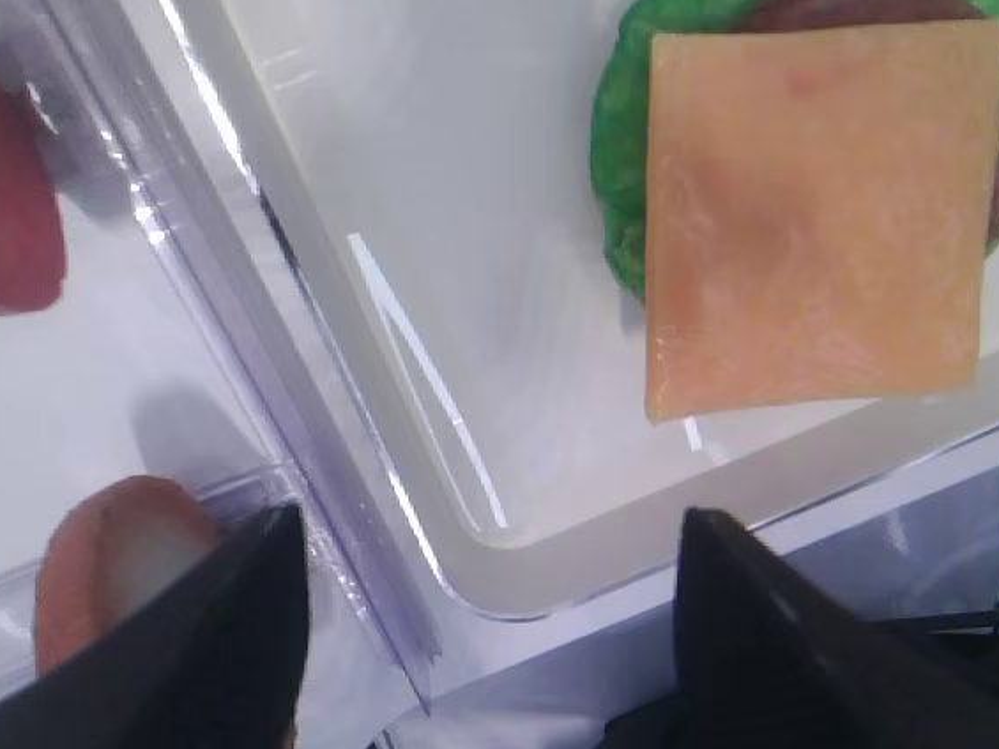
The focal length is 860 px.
The breadth of the cheese is about 79 mm.
The cheese appears at a camera distance of 198 mm.
